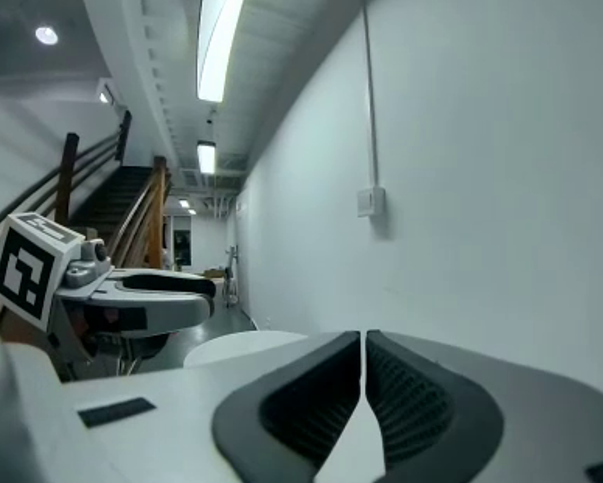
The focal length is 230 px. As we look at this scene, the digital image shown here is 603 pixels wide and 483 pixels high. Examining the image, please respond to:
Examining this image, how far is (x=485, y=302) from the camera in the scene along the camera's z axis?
0.36 meters

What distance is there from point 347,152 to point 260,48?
1.33 m

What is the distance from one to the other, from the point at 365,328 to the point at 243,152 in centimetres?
351.2

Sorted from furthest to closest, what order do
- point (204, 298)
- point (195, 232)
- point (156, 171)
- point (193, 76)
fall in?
point (195, 232)
point (156, 171)
point (193, 76)
point (204, 298)

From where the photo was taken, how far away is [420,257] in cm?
53.0

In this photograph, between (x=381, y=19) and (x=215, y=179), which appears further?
(x=215, y=179)

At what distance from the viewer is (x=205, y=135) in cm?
298.7

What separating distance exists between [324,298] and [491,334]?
0.78m

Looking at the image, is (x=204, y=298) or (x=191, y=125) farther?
(x=191, y=125)

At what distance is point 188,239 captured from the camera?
5063mm

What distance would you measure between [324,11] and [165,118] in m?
2.19

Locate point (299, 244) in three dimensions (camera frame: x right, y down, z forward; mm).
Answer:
(-15, 18, 1377)

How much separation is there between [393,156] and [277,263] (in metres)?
1.41

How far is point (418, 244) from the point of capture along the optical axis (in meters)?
0.53

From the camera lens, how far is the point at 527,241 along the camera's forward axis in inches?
11.10

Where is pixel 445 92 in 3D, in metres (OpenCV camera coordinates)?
(0.320, -0.350, 0.412)

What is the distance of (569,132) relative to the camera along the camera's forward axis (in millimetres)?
189

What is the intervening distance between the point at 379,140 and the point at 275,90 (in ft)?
5.82

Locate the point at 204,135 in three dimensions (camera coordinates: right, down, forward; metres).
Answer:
(-1.355, -1.375, 2.992)

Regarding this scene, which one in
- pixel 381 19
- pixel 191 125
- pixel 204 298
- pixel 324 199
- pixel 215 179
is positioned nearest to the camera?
pixel 204 298

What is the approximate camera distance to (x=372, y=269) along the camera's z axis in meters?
0.72

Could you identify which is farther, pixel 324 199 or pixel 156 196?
pixel 156 196

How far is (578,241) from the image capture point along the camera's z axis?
20.0cm
